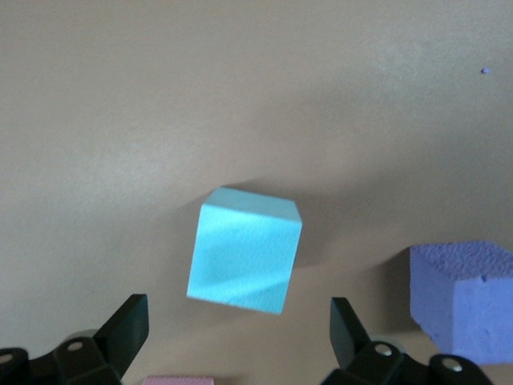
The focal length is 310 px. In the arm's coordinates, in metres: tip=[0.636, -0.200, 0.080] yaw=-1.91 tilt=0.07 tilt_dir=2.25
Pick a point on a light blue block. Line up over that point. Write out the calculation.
Light blue block: at (244, 249)
Going straight down, the gripper lands at: (243, 293)
Error right in the picture ≈ 0.002 m
Error up in the picture ≈ 0.027 m
Picture right, in the arm's axes = (cos(yaw), sin(yaw)) = (cos(-1.91), sin(-1.91)) = (-0.333, -0.943)
Picture up, in the arm's axes = (-sin(yaw), cos(yaw)) = (0.943, -0.333)
Move = error right × picture right + error up × picture up = 0.002 × (-0.333, -0.943) + 0.027 × (0.943, -0.333) = (0.025, -0.011) m
Target = tip + move = (0.636, -0.200) + (0.025, -0.011) = (0.661, -0.211) m
Length of the move = √(0.025² + (-0.011)²) = 0.027 m
Lined up already (within 0.02 m)? 0.027 ≥ 0.02, so no
